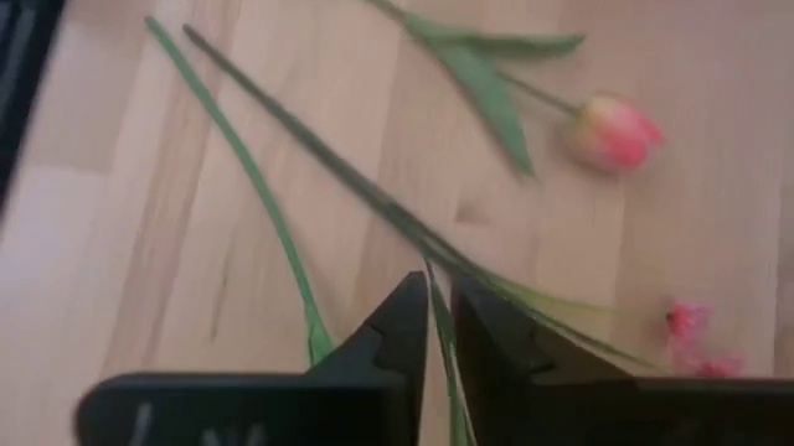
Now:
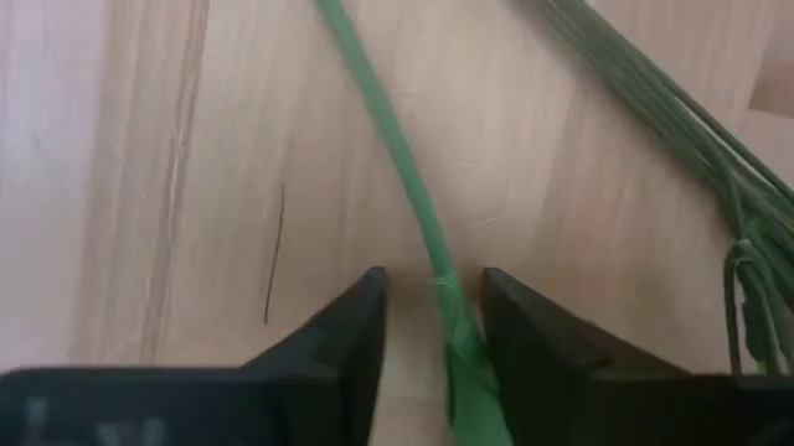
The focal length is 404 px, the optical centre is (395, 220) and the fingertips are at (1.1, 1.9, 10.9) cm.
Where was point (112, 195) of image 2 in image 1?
[144, 268]
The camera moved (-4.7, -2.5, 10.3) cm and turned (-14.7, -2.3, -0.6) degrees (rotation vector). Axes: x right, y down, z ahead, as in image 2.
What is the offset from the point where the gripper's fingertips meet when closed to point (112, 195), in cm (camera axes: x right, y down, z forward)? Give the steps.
Same point in image 1: (144, 268)
Lens distortion: small
Without the rotation = (144, 268) rotated by (14.7, 2.3, 0.6) degrees = (165, 161)
Disparity in x = 165 - 112 = 53 px
Pixels from centre = 165 - 395 = -230 px
Depth = (focal length * move right - pixels from centre * move ahead) / disparity = (404 * (-4.7) - (-230) * 10.3) / 53 = (-1898.8 - (-2369)) / 53 = 470.2 / 53 = 8.9 cm
Right of the camera = (x - centre x) * depth / focal length = (112 - 395) * 8.9 / 404 = -6.2 cm
Down from the camera = (y - centre y) * depth / focal length = (195 - 220) * 8.9 / 404 = -0.6 cm
From the fingertips = (right, down, depth) - fingertips = (-6.2, -0.6, 8.9) - (1.1, 1.9, 10.9) = (-7.3, -2.5, -2.0) cm
Between the fingers? no
